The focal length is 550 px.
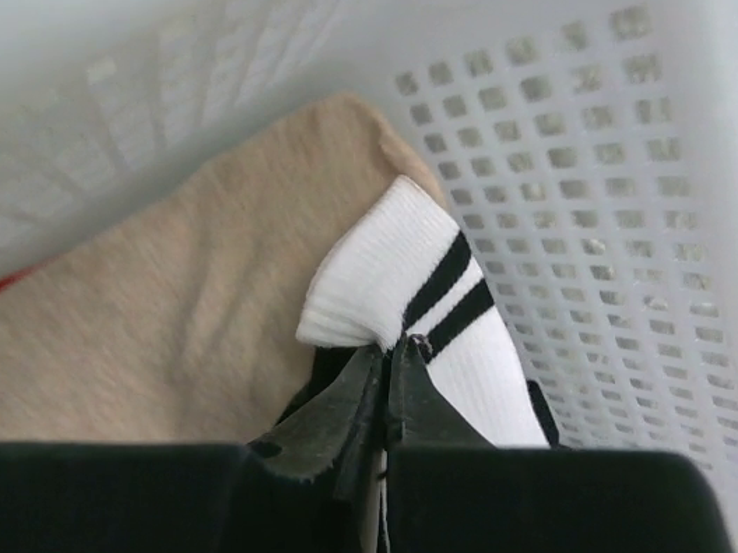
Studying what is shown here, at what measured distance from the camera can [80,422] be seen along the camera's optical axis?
13.8 cm

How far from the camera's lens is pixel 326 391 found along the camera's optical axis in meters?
0.103

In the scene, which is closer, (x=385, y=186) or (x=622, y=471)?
(x=622, y=471)

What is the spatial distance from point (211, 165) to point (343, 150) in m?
0.039

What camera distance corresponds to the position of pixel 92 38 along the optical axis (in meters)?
0.062

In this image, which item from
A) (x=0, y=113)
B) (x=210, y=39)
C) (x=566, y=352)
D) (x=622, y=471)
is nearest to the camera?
(x=622, y=471)

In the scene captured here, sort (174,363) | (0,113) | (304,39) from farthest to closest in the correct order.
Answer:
(174,363)
(304,39)
(0,113)

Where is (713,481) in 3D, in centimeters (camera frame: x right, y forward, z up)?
(13.3, 20.1, -7.9)

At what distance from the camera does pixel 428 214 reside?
0.173m

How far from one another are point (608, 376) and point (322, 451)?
0.520 feet

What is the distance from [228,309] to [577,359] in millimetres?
130

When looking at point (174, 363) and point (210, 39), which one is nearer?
point (210, 39)

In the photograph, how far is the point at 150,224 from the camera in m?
0.143

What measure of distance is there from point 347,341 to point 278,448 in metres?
0.084

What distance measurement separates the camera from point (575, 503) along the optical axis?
31 mm

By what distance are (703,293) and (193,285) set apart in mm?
141

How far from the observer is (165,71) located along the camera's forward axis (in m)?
0.087

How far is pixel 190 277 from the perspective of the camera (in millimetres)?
148

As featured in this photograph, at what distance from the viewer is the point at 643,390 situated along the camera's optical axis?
7.56 inches

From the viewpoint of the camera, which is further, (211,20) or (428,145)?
(428,145)

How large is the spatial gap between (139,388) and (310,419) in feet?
0.241

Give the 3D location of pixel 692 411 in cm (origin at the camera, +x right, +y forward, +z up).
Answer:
(11.3, 18.3, -4.7)

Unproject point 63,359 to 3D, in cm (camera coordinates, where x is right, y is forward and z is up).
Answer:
(-7.2, 13.5, -2.0)
